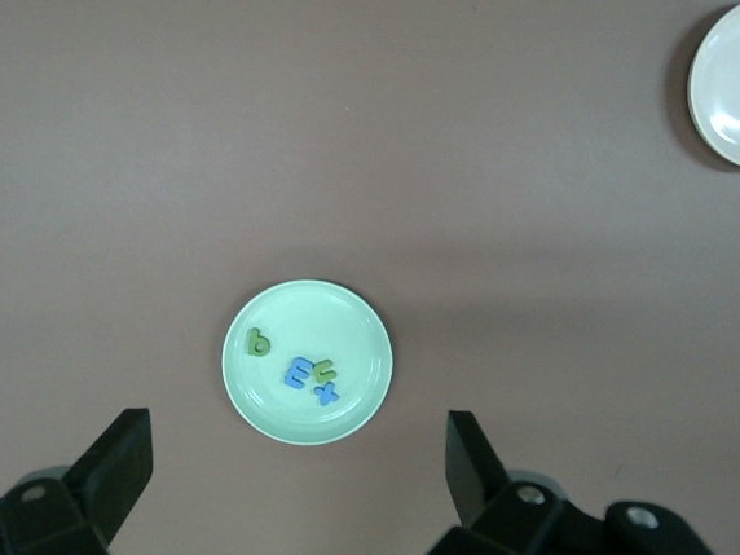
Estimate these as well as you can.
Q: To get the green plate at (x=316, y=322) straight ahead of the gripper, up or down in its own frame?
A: down
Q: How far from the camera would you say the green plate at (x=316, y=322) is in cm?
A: 60.7 cm
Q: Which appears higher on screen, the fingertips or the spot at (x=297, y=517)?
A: the fingertips
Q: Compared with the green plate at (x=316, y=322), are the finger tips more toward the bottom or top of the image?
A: bottom
